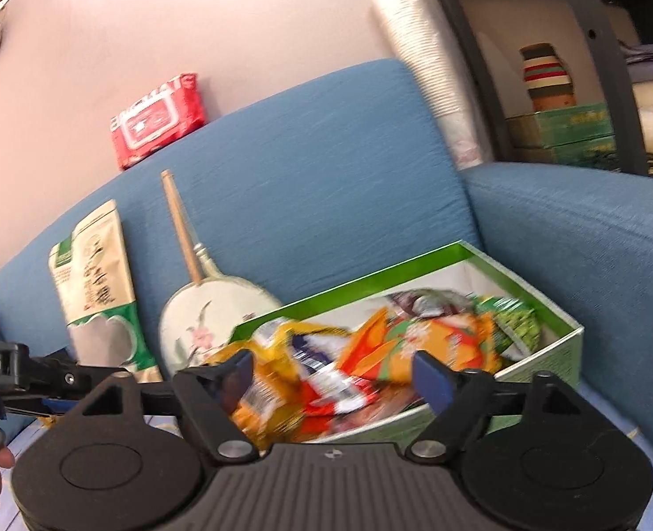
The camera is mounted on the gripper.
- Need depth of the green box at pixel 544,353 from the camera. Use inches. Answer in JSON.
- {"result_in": 5.6}
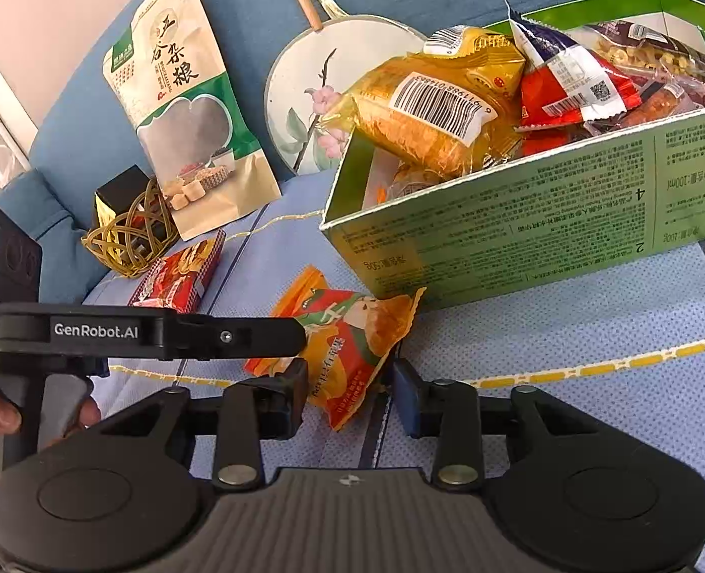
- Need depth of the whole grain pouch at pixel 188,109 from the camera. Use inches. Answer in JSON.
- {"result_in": 12.8}
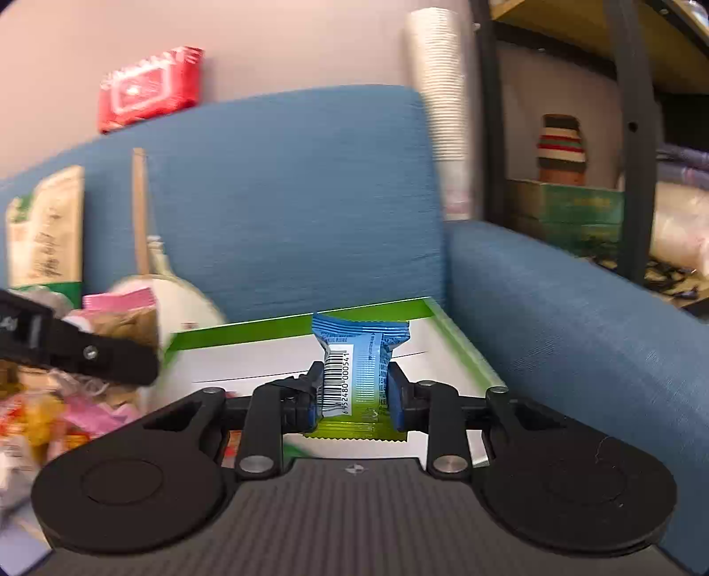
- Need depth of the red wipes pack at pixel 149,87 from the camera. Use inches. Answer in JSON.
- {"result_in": 12.4}
